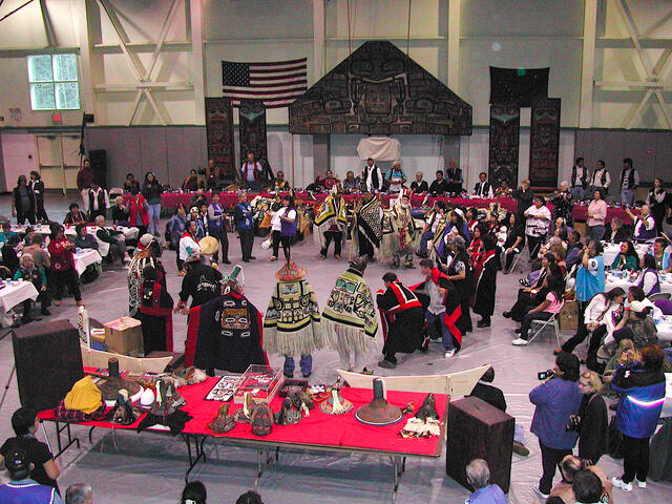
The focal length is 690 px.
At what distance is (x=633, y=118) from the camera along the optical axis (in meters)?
18.2

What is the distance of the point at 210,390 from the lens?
235 inches

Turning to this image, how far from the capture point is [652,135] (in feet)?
58.6

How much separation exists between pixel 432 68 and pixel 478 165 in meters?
2.94

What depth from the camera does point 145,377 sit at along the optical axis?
610cm

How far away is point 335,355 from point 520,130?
41.0 feet

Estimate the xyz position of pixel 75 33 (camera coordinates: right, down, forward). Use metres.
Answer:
(-7.84, -6.58, 20.70)

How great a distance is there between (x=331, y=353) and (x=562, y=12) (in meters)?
13.9

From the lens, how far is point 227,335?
6.87m

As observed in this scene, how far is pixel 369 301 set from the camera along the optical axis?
7.01 meters

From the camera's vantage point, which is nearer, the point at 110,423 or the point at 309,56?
the point at 110,423

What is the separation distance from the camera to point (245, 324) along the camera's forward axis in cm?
682

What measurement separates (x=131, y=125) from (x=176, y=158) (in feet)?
5.63

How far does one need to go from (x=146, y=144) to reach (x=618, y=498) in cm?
1779

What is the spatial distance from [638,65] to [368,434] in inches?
646

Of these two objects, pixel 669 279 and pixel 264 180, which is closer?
pixel 669 279

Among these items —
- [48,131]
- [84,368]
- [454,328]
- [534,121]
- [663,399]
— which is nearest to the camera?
[663,399]

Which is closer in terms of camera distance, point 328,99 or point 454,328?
point 454,328

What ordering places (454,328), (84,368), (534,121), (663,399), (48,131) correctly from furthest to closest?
(48,131), (534,121), (454,328), (84,368), (663,399)

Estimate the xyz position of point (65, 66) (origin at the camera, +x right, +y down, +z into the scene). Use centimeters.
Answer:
(-824, -565, 2100)

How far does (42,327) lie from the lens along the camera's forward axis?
19.4 ft

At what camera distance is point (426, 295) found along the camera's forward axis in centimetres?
802

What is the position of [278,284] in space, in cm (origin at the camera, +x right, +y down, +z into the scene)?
(-57, 32, 685)
